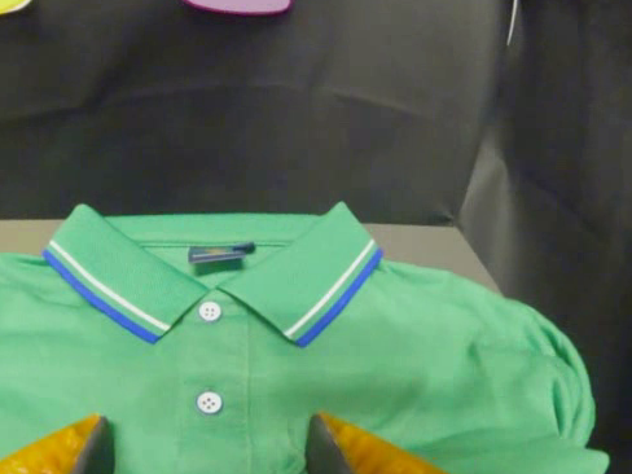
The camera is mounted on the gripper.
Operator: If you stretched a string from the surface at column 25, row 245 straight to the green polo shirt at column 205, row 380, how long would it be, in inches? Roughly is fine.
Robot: The distance is about 6 in.
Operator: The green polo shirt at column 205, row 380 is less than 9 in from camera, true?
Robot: Yes
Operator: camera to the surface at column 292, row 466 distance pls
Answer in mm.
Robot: I'd estimate 113 mm.
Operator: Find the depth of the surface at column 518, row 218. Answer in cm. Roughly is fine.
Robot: Looks like 54 cm.
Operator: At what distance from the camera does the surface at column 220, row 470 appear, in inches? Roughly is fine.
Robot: Roughly 4 in from the viewpoint.
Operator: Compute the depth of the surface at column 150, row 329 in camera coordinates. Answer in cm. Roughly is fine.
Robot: Roughly 14 cm from the viewpoint.
